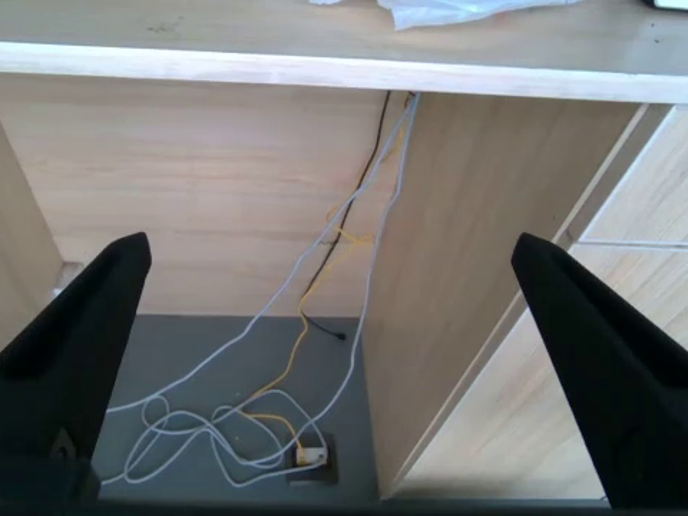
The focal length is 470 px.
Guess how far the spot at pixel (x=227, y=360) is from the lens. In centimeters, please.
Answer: 124.9 centimeters
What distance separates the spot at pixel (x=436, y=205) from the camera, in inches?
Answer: 31.1 inches
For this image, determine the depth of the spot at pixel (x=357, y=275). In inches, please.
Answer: 48.7 inches
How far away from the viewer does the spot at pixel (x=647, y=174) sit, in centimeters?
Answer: 37.5 centimeters
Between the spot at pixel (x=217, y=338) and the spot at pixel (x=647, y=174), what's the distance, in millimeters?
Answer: 1118 millimeters
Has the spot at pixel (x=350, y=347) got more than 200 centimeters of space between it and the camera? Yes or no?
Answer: no
